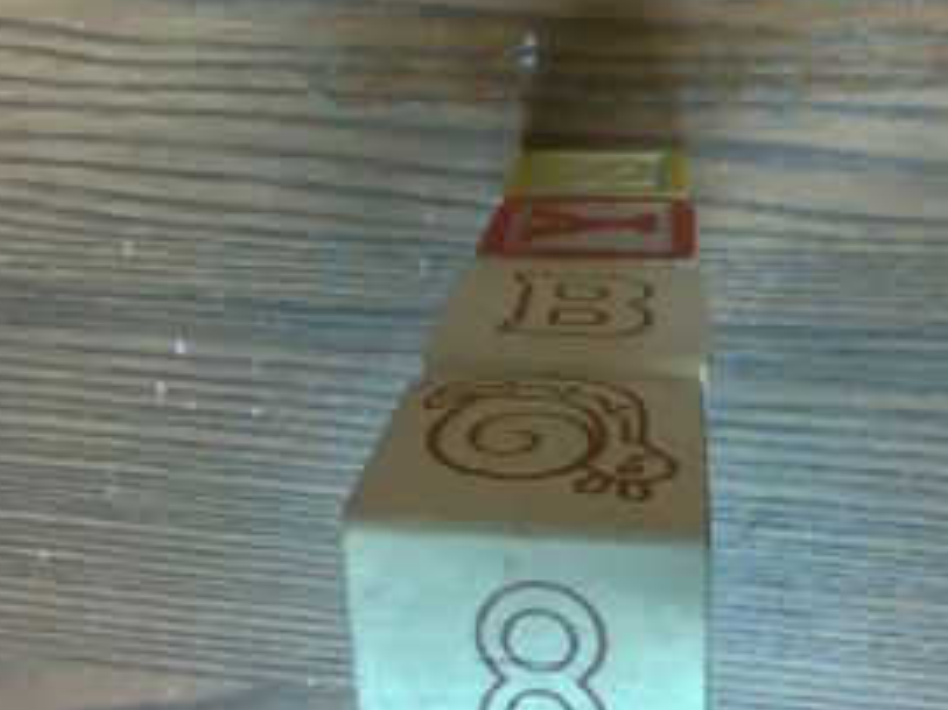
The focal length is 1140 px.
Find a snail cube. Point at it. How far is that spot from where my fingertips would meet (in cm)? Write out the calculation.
Where the fingertips would meet: pixel (519, 611), depth: about 9.5 cm
Snail cube: pixel (526, 515), depth: about 9.0 cm
Forward = object depth - fingertip depth = 9.0 - 9.5 = -0.5 cm
Right of the fingertips: about 0.1 cm
Down from the fingertips: about -0.9 cm
Straight-line distance = sqrt(forward^2 + right^2 + down^2) = sqrt((-0.5)^2 + 0.1^2 + (-0.9)^2) = 1.0 cm
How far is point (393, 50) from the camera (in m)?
0.206
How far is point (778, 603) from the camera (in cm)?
22.7
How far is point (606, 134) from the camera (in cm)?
20.6
